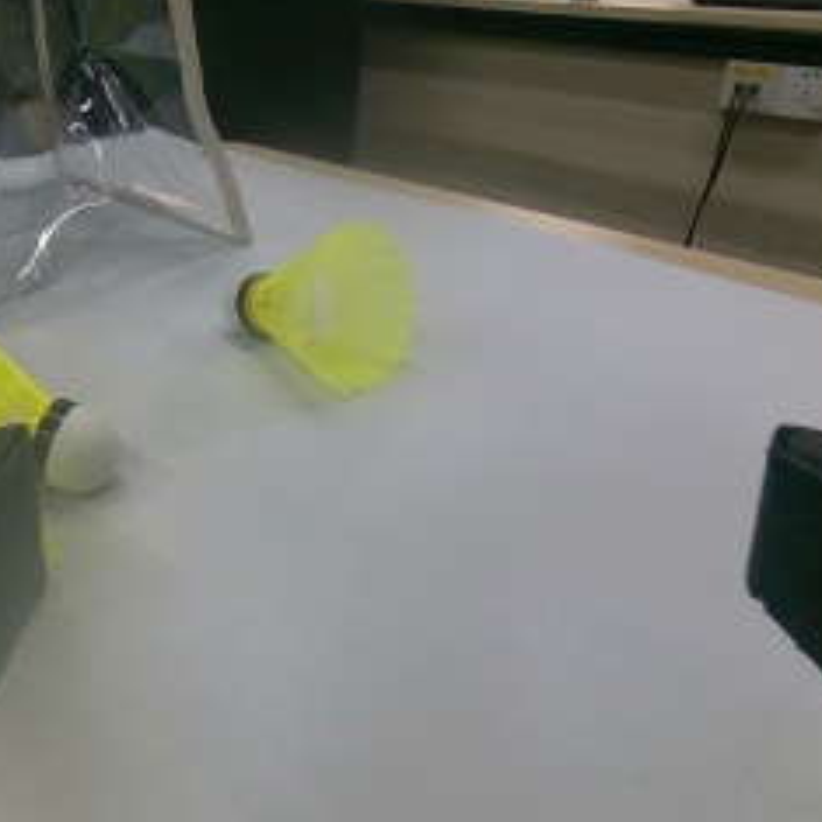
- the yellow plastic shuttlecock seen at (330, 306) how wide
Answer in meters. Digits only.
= 0.058
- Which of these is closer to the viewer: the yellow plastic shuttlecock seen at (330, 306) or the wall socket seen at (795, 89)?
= yellow plastic shuttlecock
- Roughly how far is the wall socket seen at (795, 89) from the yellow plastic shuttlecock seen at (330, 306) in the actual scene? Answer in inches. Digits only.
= 50.1
